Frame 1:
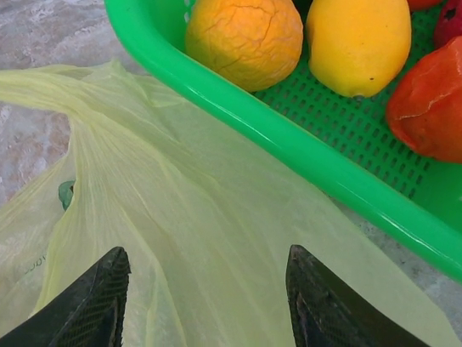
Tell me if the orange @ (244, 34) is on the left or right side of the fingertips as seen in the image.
right
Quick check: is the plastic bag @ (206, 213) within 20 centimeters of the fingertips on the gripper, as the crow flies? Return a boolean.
true
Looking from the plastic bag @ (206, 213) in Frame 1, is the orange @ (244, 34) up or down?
up
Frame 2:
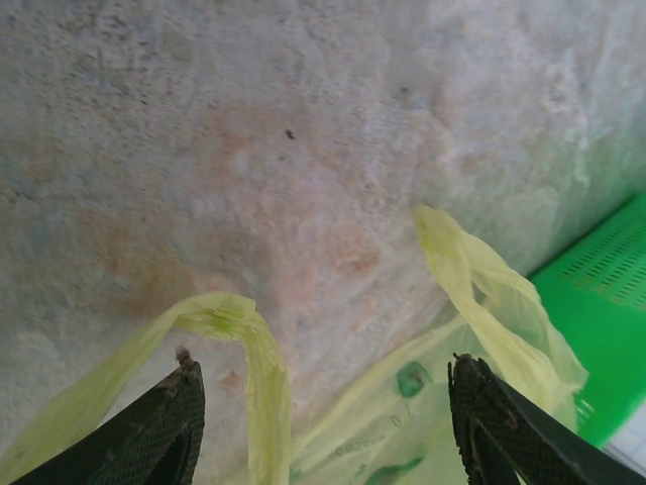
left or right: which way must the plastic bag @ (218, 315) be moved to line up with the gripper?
right
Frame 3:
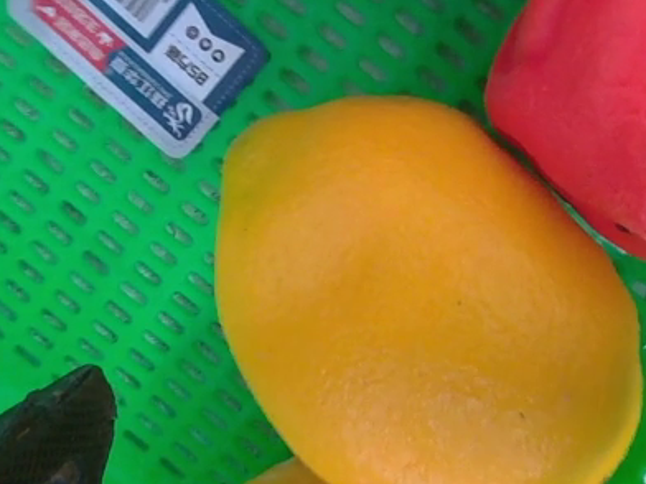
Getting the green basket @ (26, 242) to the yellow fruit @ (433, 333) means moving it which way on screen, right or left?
right
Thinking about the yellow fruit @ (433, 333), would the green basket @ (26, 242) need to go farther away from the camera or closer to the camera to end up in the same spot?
closer
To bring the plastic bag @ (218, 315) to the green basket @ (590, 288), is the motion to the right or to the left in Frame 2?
right
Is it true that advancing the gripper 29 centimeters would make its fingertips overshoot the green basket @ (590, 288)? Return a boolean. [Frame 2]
true
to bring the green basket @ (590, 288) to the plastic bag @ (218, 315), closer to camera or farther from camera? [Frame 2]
closer
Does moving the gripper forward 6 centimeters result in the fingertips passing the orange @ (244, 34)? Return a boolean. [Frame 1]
false
